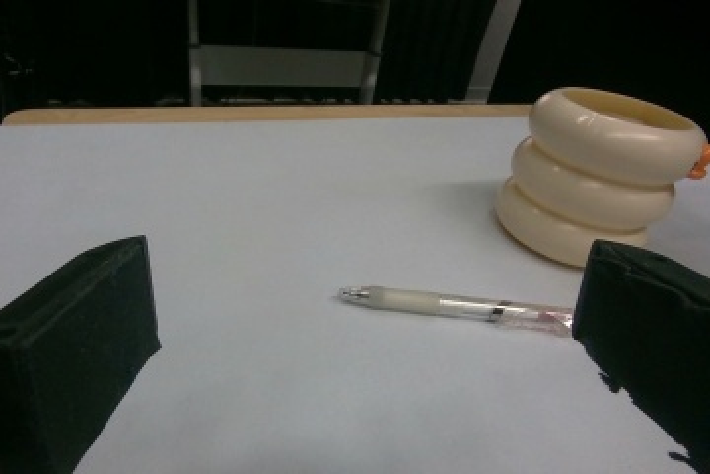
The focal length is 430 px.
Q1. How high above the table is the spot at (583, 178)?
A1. Approx. 6.4 centimetres.

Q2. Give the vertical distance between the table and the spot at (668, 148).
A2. Approx. 9.2 centimetres.

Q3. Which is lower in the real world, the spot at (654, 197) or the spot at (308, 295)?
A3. The spot at (308, 295).

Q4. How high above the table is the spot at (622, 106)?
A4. Approx. 9.4 centimetres.

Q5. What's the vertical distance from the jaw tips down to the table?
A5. Approx. 9.6 centimetres.

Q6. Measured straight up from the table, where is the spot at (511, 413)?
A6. Approx. 0.0 centimetres.

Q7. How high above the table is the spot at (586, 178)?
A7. Approx. 6.5 centimetres.

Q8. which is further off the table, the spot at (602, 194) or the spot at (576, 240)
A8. The spot at (602, 194).

